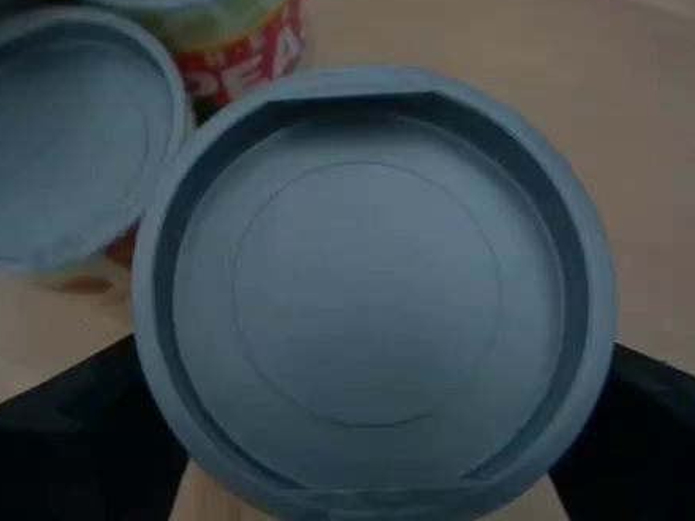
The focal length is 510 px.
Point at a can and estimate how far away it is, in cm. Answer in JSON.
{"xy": [375, 301], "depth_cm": 6.8}
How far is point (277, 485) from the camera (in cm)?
6.2
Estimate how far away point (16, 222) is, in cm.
10.3
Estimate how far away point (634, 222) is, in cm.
15.3
